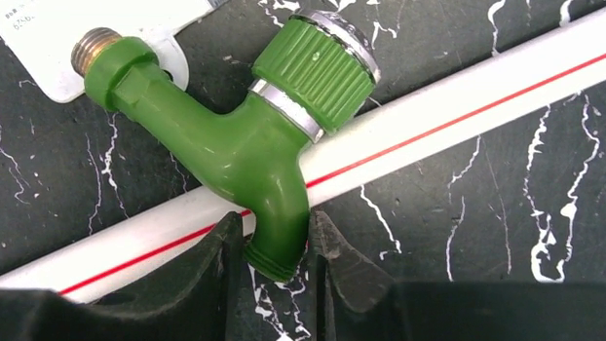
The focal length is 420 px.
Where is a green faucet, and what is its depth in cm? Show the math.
Pixel: (237, 148)
Endpoints: (181, 162), (336, 13)
Apparent size = √((336 - 181)² + (162 - 13)²) = 215 px
Real size ≈ 7.0 cm
Distance = focal length × real size / apparent size = 420 × 7.0 / 215 = 13.7 cm
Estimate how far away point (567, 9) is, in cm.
16.5
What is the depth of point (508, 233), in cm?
19.3
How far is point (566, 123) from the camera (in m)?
0.18
